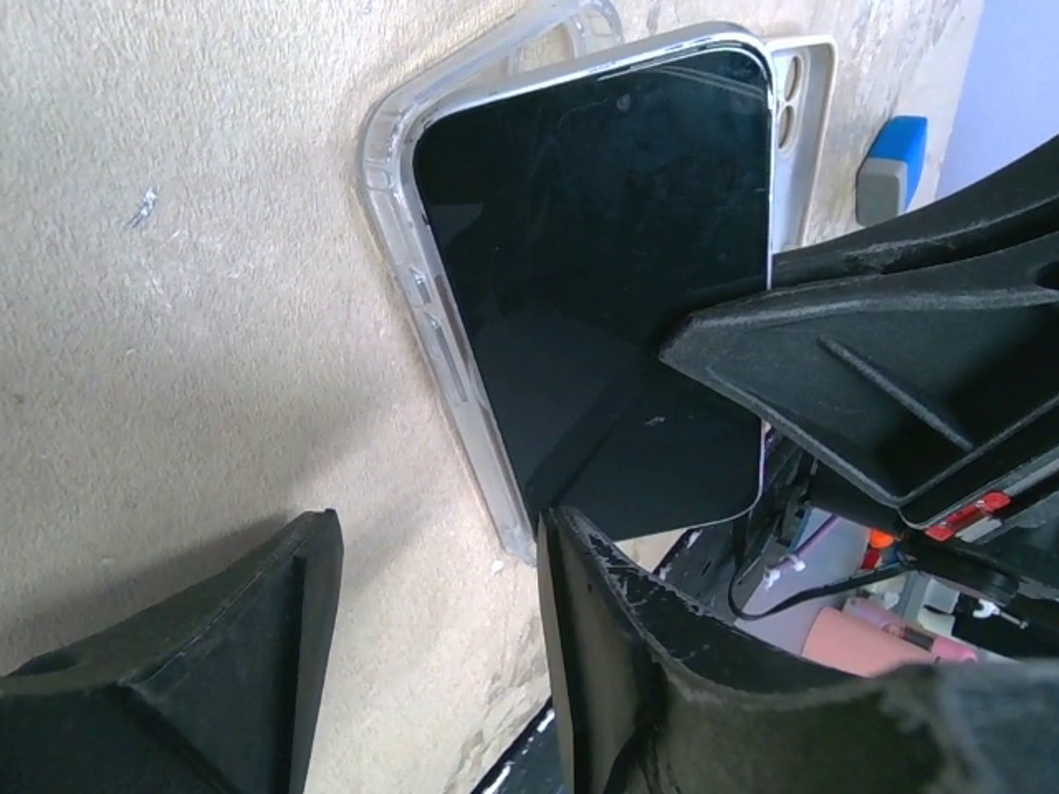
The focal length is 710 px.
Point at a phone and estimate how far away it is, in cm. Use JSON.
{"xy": [593, 166], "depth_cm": 13.9}
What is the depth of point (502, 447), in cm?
18.8
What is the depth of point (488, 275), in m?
0.153
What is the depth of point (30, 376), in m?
0.104
